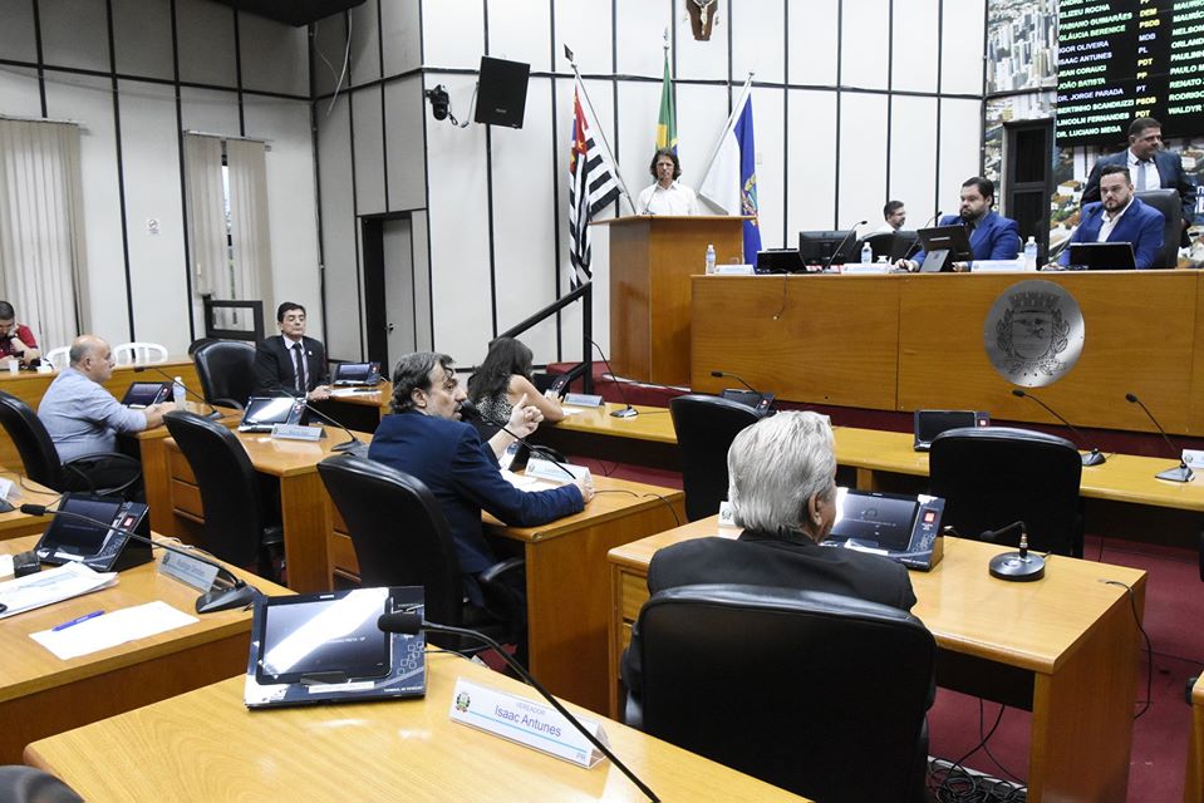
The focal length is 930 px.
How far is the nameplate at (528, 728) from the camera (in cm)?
145.2
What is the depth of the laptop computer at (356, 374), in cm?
667.6
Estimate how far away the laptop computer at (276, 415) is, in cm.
450.8
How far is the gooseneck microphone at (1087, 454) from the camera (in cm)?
340.2
